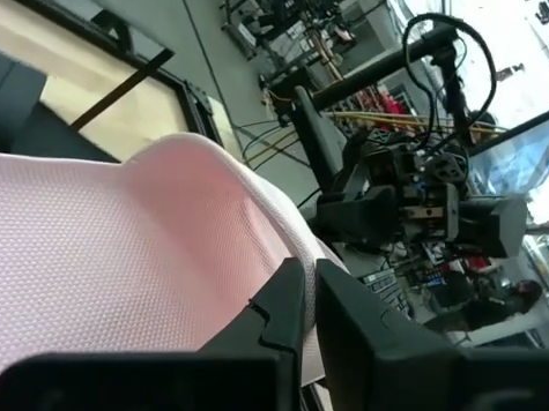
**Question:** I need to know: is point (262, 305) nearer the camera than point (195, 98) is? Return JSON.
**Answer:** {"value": true}

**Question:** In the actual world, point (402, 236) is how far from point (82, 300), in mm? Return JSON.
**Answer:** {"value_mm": 330}

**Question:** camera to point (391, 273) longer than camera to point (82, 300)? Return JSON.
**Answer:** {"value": true}

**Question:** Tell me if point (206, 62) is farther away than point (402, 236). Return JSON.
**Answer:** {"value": true}

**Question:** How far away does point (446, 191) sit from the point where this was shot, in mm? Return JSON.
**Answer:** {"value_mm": 353}

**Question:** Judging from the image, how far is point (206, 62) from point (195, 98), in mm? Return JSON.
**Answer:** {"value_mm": 2954}

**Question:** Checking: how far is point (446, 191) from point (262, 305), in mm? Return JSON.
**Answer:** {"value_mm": 326}

